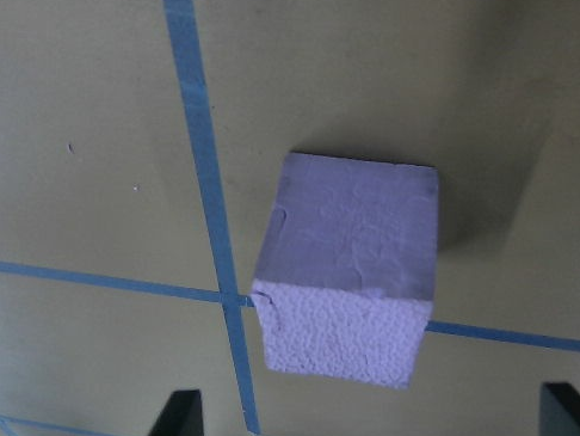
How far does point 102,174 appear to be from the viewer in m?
0.245

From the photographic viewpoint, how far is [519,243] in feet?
0.743

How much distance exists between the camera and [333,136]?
0.668 ft

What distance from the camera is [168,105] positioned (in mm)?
208

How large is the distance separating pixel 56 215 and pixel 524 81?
0.217 meters

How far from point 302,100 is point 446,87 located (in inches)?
1.97

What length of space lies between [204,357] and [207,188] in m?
0.157

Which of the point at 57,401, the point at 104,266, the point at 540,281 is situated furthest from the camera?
the point at 57,401

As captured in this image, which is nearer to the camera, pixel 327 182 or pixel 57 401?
pixel 327 182

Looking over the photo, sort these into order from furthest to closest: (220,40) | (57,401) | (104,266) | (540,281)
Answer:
1. (57,401)
2. (104,266)
3. (540,281)
4. (220,40)

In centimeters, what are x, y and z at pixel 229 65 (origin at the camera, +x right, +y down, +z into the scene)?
(-2.1, -5.2, 18.9)

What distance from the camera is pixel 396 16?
164 mm

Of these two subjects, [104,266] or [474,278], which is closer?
[474,278]

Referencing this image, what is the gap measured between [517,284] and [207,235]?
145 mm

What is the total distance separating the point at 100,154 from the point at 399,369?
0.147m

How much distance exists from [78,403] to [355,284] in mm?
369

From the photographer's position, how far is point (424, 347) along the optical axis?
0.988 ft

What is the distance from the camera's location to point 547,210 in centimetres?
21.0

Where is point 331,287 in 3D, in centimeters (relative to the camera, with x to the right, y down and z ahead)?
(1.3, 2.1, 16.9)

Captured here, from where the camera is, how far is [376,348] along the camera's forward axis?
0.189 meters

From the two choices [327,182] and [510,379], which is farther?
[510,379]

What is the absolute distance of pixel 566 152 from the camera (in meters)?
0.188

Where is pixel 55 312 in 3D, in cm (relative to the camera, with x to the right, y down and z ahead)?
(-14.2, 5.7, 34.9)
